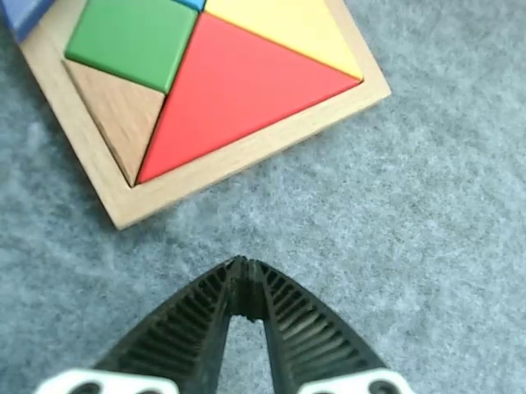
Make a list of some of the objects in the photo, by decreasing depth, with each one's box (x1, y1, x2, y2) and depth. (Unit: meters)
1. yellow block: [205, 0, 362, 80]; 0.150 m
2. red triangle block: [138, 13, 360, 183]; 0.137 m
3. green square block: [65, 0, 198, 94]; 0.130 m
4. wooden puzzle tray: [10, 0, 390, 229]; 0.129 m
5. brown wooden triangle block: [64, 60, 164, 186]; 0.126 m

